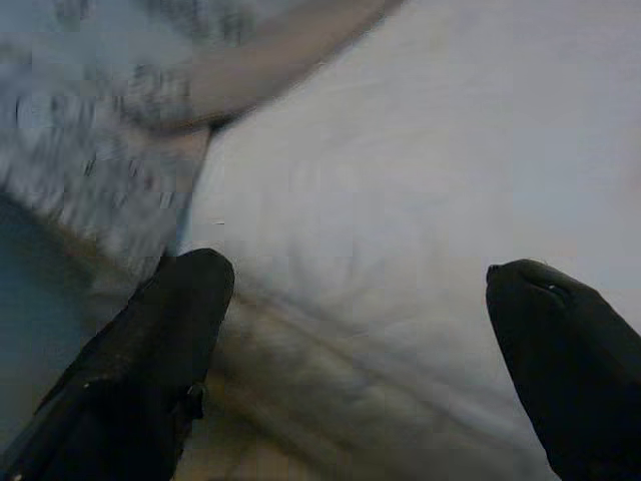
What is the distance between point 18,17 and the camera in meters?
0.395

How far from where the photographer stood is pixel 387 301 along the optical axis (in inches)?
13.91

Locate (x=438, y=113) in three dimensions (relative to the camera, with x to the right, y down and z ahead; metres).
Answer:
(0.141, -0.161, 0.515)

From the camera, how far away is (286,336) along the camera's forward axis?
0.393 meters

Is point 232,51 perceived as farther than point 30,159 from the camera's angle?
Yes

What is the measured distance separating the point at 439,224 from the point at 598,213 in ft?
0.441

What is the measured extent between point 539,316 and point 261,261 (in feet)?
1.167

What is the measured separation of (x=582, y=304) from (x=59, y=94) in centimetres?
49.7

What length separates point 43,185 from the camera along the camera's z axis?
1.224ft

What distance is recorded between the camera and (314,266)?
0.395 m

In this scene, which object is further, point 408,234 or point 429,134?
point 429,134

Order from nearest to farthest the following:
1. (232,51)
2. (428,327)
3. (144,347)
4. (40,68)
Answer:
(144,347) → (428,327) → (40,68) → (232,51)

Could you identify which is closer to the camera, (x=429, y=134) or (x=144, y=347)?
(x=144, y=347)

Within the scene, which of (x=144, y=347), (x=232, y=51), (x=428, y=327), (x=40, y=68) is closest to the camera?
(x=144, y=347)

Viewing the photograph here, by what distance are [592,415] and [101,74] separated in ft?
1.704

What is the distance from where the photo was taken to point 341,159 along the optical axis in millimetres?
484

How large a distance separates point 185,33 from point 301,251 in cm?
31.2

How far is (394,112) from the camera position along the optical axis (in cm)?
53.6

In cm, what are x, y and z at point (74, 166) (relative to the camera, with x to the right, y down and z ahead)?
(-24.9, -7.4, 40.1)

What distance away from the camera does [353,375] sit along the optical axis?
36.0 centimetres

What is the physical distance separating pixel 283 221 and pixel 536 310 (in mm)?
369

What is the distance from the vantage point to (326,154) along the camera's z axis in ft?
1.635

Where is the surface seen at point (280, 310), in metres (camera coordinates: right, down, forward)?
(-0.044, 0.066, 0.396)
